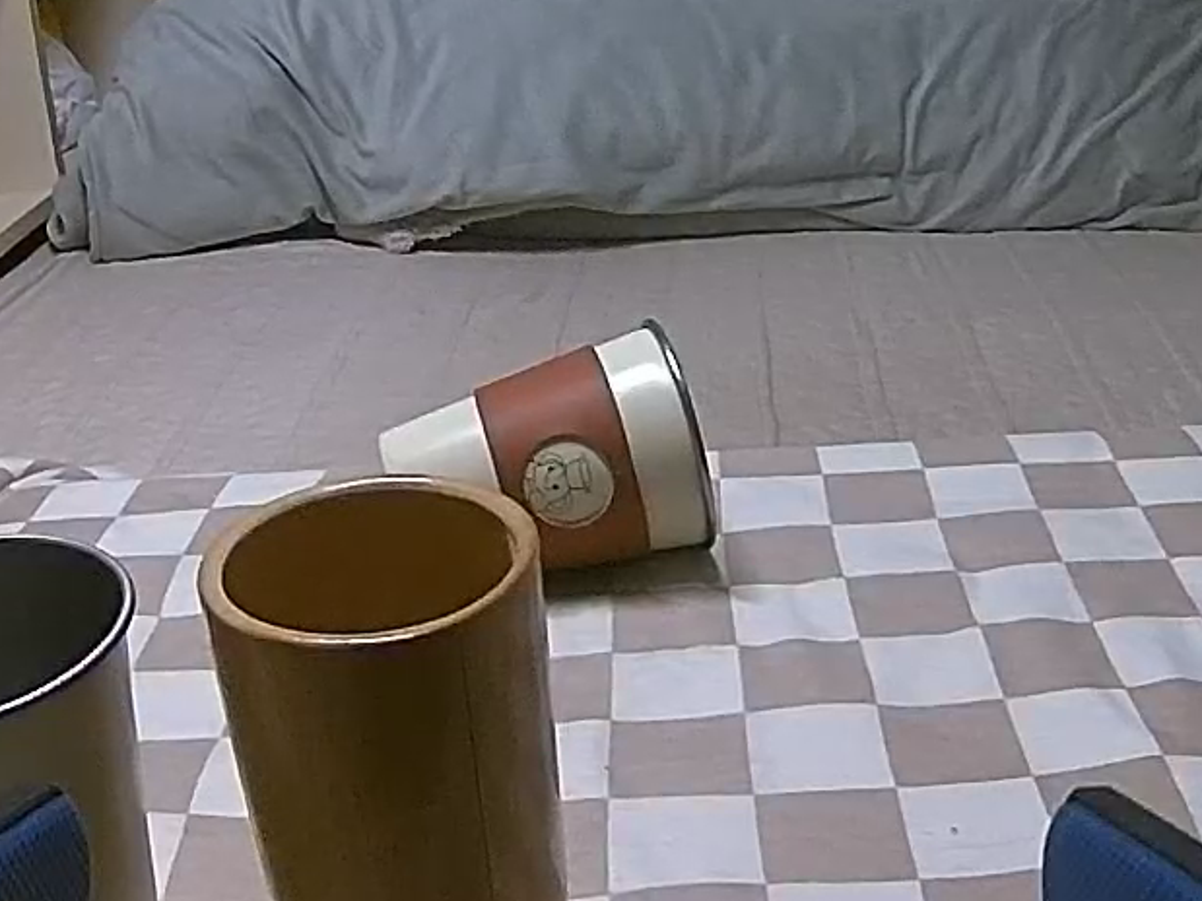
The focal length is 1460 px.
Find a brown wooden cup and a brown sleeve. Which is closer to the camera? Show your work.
Brown wooden cup: at (389, 764), depth ≈ 27.5 cm
Brown sleeve: at (564, 449), depth ≈ 47.8 cm
Depths: 27.5 < 47.8
Answer: brown wooden cup
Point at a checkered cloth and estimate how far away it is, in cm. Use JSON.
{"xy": [863, 655], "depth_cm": 44.9}
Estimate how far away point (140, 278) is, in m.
1.05
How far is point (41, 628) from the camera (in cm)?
33.5
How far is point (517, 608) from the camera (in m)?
0.28
